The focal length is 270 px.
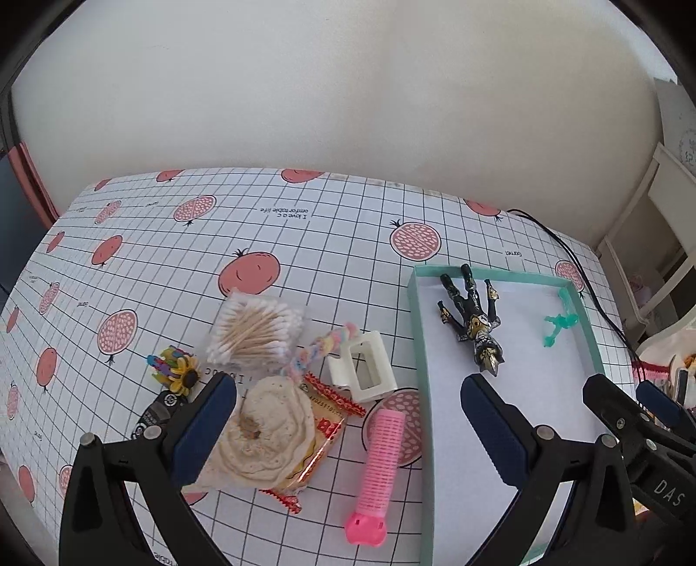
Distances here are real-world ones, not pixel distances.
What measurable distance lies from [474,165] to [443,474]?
46.3cm

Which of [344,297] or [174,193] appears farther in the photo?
[174,193]

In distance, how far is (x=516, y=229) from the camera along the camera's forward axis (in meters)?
0.35

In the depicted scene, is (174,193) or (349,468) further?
(174,193)

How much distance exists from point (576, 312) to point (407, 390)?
24.8 centimetres

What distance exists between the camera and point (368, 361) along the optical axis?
8.11 inches

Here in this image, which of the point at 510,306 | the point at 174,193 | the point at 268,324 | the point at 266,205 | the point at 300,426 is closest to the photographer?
the point at 300,426

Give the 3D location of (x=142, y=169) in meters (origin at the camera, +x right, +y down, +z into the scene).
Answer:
(-0.553, -0.351, 0.497)

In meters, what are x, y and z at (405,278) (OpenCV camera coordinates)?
(0.063, -0.022, 0.284)

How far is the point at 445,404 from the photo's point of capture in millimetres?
208

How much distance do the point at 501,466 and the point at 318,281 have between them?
0.24 meters

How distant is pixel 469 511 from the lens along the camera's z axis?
0.15 m

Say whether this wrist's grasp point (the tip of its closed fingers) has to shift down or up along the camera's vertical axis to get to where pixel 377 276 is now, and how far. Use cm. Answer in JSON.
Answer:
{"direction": "up", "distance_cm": 5.9}

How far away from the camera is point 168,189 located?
0.38 metres

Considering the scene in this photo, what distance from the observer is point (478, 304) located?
22.5 cm

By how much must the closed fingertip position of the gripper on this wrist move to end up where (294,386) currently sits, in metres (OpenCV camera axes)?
(-0.034, 0.022, 0.035)

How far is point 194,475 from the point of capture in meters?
0.06

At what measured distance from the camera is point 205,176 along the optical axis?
0.40 metres

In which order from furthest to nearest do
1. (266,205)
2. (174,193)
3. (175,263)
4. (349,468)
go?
1. (174,193)
2. (266,205)
3. (175,263)
4. (349,468)

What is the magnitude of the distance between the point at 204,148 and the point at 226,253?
352 millimetres

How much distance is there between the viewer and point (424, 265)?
0.825ft

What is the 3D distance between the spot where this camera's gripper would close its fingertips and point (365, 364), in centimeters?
8.0

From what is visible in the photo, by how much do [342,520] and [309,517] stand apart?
2.5cm

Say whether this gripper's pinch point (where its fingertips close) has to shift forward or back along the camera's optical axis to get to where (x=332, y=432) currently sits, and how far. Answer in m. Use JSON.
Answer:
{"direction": "forward", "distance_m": 0.046}

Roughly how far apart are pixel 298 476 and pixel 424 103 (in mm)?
496

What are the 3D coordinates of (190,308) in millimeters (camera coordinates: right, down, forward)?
(-169, 10, 253)

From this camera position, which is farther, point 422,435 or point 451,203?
point 451,203
